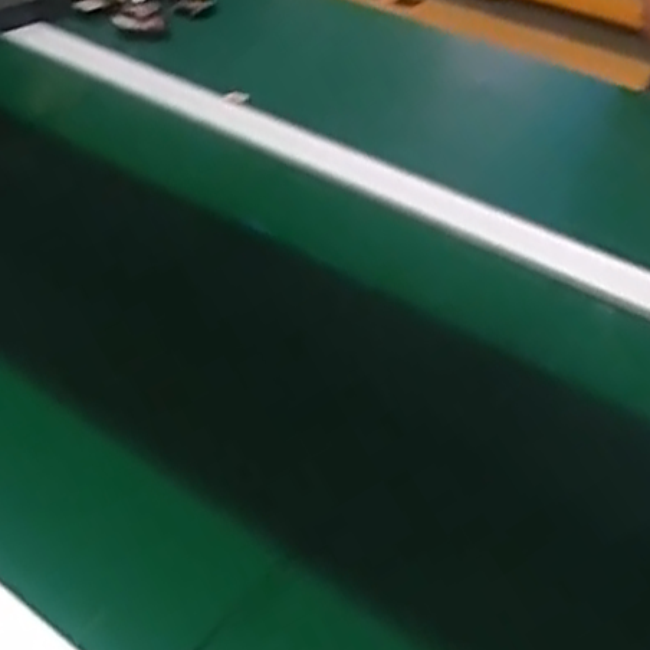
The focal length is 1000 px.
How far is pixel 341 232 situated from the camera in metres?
0.740

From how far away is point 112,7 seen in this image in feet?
3.138

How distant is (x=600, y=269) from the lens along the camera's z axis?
28.02 inches

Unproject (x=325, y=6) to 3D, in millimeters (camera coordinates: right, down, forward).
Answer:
(-1, -310, 964)

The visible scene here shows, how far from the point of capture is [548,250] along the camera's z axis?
722mm

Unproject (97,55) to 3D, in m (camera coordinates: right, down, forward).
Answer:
(-0.214, -0.253, 0.907)

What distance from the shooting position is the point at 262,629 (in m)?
0.427

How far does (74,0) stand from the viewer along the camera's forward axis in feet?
3.107

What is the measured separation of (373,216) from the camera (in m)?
0.722

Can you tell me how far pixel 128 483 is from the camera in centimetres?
53.7

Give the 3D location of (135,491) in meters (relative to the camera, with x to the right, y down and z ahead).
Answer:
(-0.103, 0.090, 0.535)

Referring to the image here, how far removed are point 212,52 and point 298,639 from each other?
2.209ft

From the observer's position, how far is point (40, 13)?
3.068 ft
